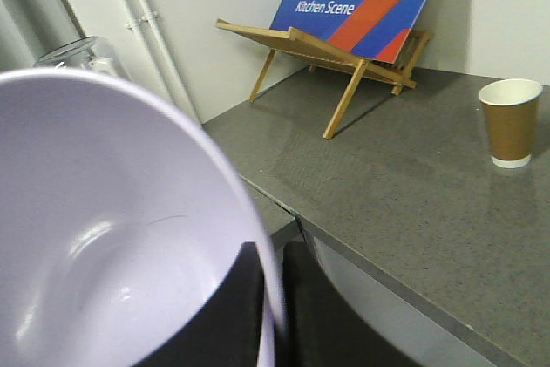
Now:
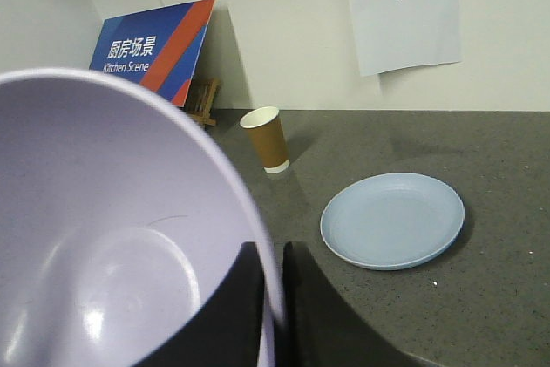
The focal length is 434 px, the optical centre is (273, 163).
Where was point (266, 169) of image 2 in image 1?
[495, 160]
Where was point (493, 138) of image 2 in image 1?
out of view
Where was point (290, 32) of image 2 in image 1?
out of view
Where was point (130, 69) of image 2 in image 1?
[329, 10]
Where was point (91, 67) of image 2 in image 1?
[281, 4]
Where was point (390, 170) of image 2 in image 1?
out of view
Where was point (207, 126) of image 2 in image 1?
[404, 88]
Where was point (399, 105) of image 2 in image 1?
out of view
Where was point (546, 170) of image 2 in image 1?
out of view
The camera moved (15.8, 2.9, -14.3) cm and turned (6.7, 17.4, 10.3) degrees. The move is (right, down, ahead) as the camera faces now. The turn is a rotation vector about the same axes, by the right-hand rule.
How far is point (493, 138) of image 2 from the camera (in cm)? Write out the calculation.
Match in image 1: out of view, so can't triangulate
Estimated depth ~ 83.0 cm
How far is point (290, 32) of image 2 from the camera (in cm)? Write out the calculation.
Match in image 1: out of view, so can't triangulate
Estimated depth ~ 108.6 cm
